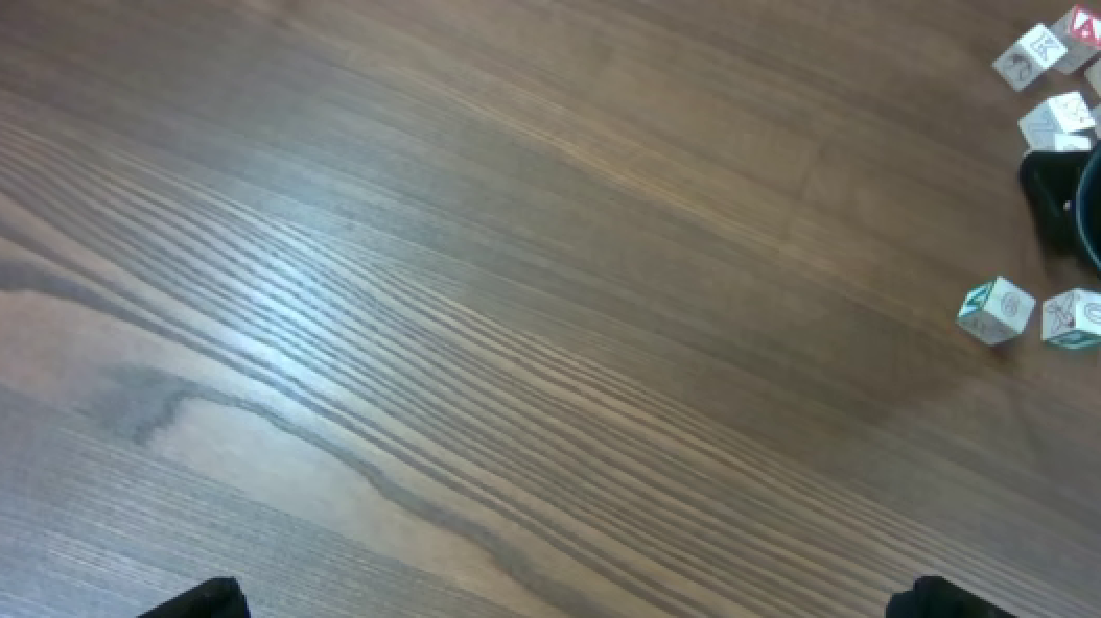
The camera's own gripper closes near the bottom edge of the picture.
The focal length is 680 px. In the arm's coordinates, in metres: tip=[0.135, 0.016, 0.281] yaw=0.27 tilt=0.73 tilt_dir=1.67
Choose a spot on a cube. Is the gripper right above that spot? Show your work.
Cube: pixel (993, 312)
Where the gripper would land: (497, 572)
Offset right in the picture ~ 0.311 m
Offset up in the picture ~ 0.163 m
Picture right, in the arm's axes = (cos(yaw), sin(yaw)) = (cos(0.27), sin(0.27)) = (0.964, 0.267)
Picture up, in the arm's axes = (-sin(yaw), cos(yaw)) = (-0.267, 0.964)
Move = offset right * picture right + offset up * picture up = 0.311 * (0.964, 0.267) + 0.163 * (-0.267, 0.964) = (0.256, 0.240) m
New position = tip + move = (0.135, 0.016) + (0.256, 0.240) = (0.391, 0.256) m
Length of the move = sqrt(0.256**2 + 0.240**2) = 0.351 m
Lined up (within 0.02 m)? 0.351 >= 0.02, so no
